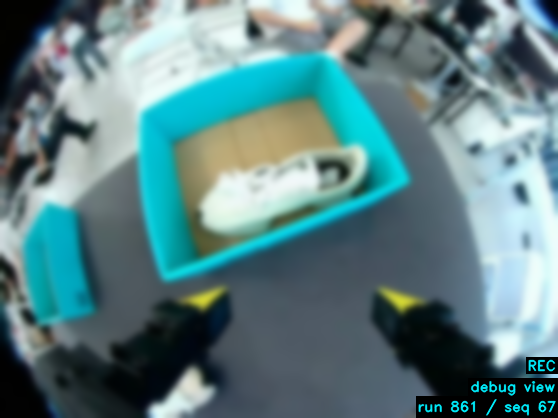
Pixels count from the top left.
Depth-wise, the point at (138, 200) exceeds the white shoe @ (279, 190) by 4.1in.
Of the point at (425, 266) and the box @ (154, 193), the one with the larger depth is the point at (425, 266).
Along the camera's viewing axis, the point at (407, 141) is 16.7in out.
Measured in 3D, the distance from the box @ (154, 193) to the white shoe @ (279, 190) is 7.7in.
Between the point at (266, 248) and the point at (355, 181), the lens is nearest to the point at (355, 181).
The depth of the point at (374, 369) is 12.0in.
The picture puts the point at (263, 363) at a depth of 12.5in.
